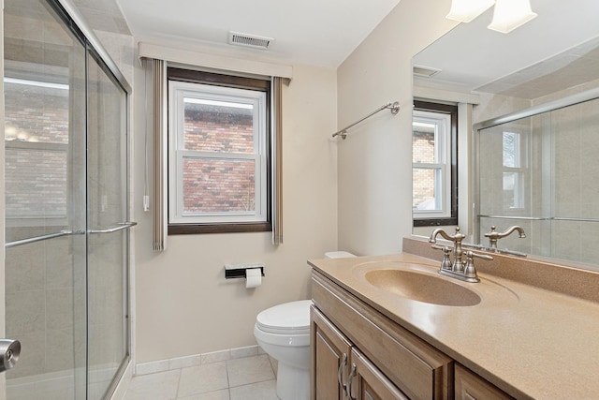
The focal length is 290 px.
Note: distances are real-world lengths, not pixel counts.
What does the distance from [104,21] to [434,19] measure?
177 centimetres

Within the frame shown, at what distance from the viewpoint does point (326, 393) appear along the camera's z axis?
1.18 metres

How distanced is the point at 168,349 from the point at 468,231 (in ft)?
6.55

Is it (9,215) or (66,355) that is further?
(66,355)

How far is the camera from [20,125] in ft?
3.30

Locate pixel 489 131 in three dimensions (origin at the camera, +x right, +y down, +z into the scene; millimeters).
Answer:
(768, -277, 1159)

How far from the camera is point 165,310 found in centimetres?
196

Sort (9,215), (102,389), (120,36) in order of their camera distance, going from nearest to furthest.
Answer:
(9,215), (102,389), (120,36)

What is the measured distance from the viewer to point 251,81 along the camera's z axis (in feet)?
7.00

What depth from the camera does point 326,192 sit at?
2314 mm

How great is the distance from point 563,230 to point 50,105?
1928 millimetres

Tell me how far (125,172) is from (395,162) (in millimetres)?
1679

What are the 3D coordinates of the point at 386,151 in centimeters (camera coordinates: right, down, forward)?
(52, -29, 172)

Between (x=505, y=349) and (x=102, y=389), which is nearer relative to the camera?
(x=505, y=349)

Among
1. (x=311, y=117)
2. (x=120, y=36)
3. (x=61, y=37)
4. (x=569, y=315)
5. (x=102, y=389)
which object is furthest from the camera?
(x=311, y=117)

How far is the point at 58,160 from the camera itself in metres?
1.20

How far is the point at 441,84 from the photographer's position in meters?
1.40

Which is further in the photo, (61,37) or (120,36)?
(120,36)

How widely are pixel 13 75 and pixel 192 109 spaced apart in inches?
44.7

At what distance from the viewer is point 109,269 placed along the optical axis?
1637mm

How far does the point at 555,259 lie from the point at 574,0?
817mm

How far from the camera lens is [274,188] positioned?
210cm

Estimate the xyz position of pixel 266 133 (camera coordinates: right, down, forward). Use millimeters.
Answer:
(-256, -512, 2201)
